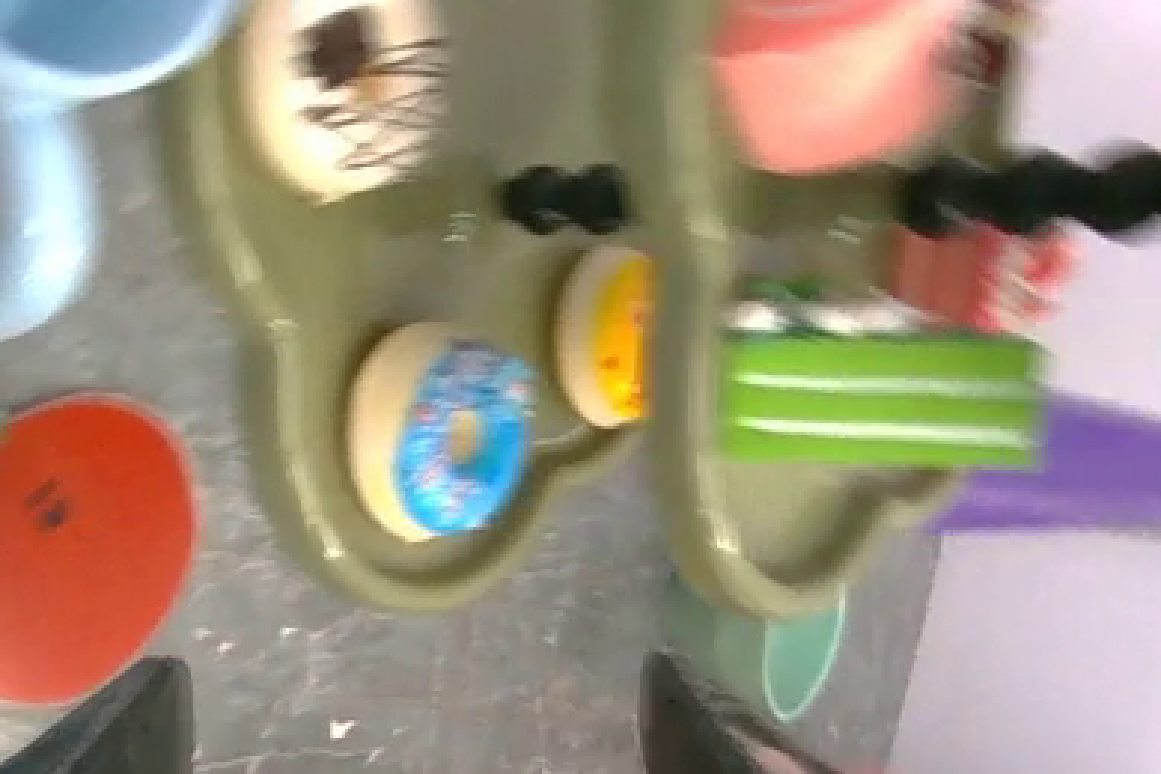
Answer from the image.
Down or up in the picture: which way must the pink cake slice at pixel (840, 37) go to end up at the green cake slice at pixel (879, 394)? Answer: down
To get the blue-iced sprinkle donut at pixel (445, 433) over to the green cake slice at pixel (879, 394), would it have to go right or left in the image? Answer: right
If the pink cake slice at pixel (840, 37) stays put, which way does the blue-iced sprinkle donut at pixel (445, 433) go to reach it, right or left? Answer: right
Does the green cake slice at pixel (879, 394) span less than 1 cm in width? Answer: no
